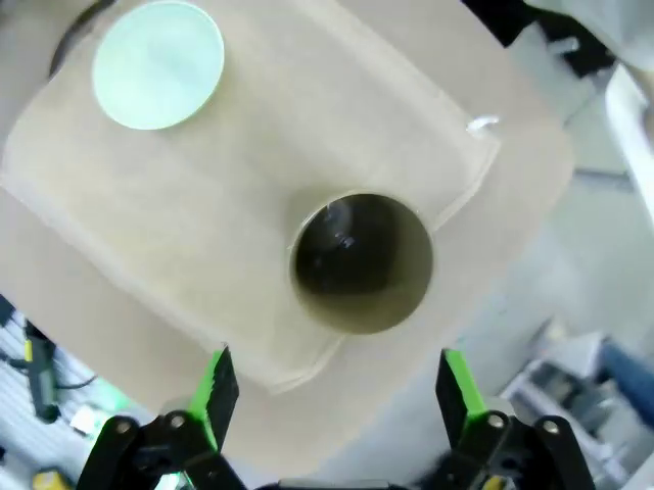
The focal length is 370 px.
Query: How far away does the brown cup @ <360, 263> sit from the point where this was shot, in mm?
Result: 356 mm.
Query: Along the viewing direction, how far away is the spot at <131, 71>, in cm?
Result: 25.7 cm.
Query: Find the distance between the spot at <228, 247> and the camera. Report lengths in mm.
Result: 339 mm.
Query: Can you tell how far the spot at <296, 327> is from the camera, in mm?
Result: 367 mm.
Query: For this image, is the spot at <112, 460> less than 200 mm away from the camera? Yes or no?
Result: Yes.
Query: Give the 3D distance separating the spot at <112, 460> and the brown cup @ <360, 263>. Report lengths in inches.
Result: 11.8 in.
